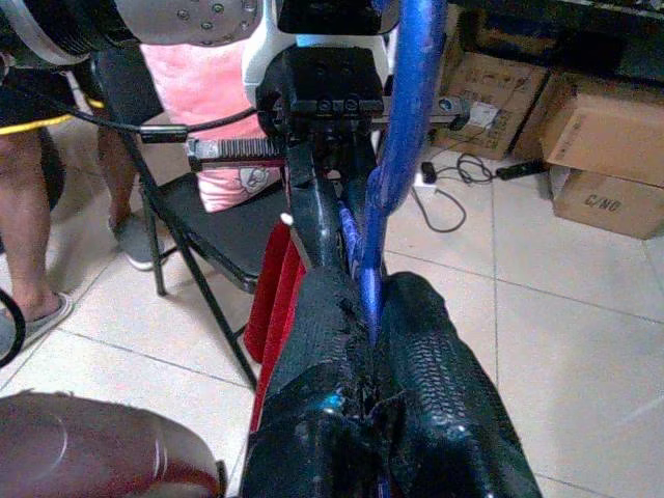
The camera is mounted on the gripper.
How much distance separates the camera from point [261, 178]? 90.2 centimeters.
how far away is point [238, 248] from point [400, 317] 76.1 centimeters.
What distance separates point [261, 178] from point [551, 103]? 105.0 centimeters.
How far back from the lens is point [238, 248]? 81.0 centimeters.
Tell me whether point [551, 103] is closer to the camera than point [53, 457]. Answer yes or no. No.
how far is point [53, 457] from point [233, 247] in real life 55.6 centimeters.
So how far away from us is point [233, 247] in this picture? 80.9 centimeters.
Tell me the distance from the viewpoint to point [400, 317]. 7.5 centimeters.
